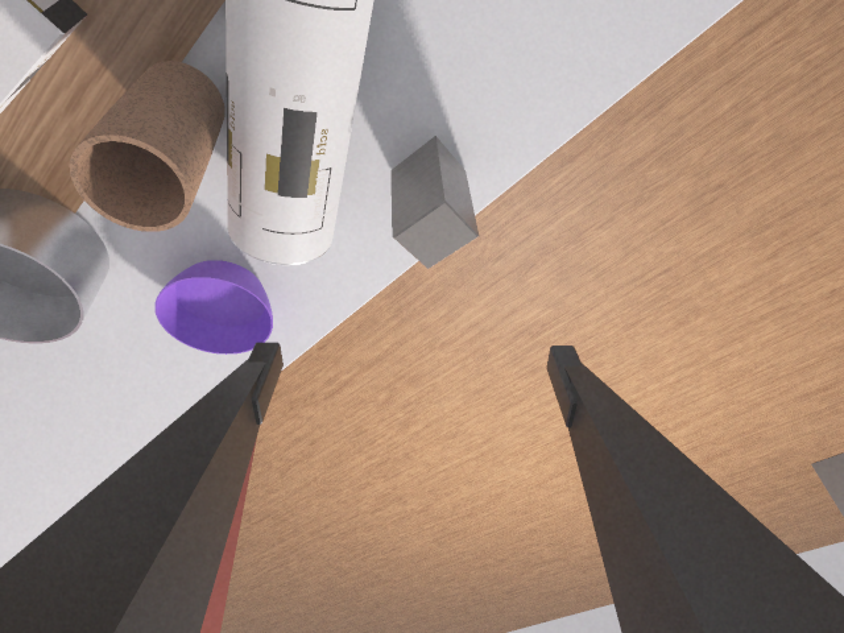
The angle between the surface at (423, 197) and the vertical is 0°.
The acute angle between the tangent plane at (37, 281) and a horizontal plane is 0°.
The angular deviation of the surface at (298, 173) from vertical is 74°.
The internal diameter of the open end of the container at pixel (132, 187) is 3.7 cm.
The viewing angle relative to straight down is 47°.
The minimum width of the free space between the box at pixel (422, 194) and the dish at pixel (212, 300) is 10.7 cm.
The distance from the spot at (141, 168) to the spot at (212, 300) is 12.0 cm.
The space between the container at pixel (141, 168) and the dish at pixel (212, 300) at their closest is 7.2 cm.
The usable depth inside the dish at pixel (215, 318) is 1.9 cm.
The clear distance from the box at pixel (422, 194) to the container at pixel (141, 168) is 8.4 cm.
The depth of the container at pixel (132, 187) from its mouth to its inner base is 6.7 cm.
